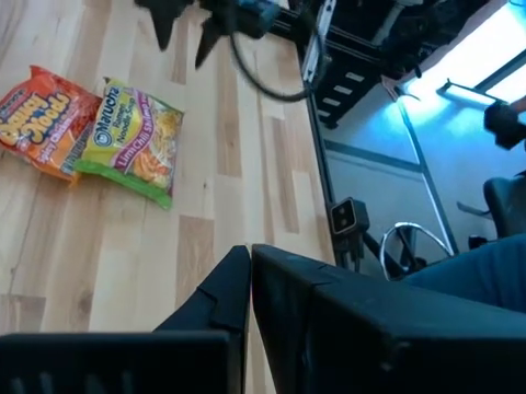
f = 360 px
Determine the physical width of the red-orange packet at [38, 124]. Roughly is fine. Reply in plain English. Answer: I'd estimate 4 inches.
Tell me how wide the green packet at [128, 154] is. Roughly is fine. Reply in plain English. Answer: Looks like 4 inches.
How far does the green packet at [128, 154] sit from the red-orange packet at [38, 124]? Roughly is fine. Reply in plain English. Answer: Roughly 4 inches.
